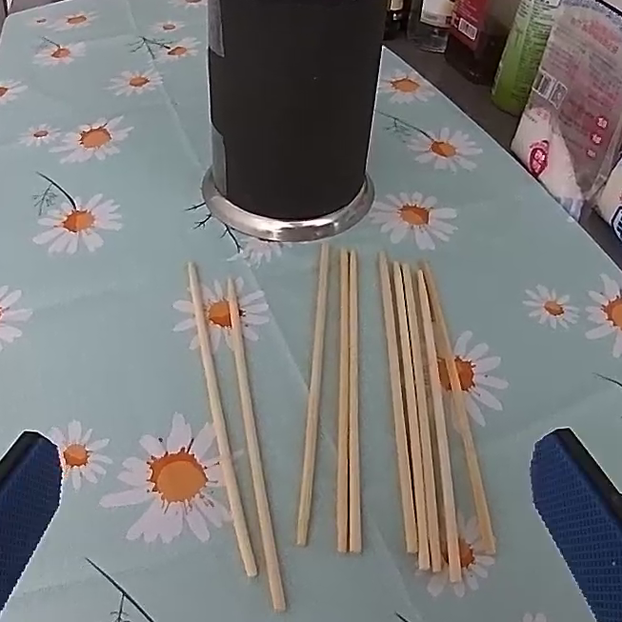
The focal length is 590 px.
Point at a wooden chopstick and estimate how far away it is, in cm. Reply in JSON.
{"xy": [210, 373], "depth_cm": 30.4}
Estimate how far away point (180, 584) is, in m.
0.225
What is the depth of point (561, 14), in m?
0.402
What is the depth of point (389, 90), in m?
0.540
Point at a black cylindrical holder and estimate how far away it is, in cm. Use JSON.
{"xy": [294, 20], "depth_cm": 28.6}
